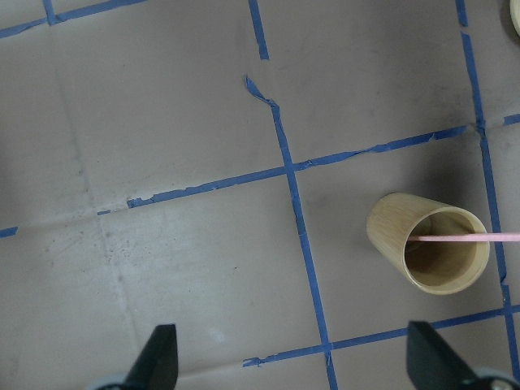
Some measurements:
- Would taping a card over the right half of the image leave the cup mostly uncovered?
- no
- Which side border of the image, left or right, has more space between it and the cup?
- left
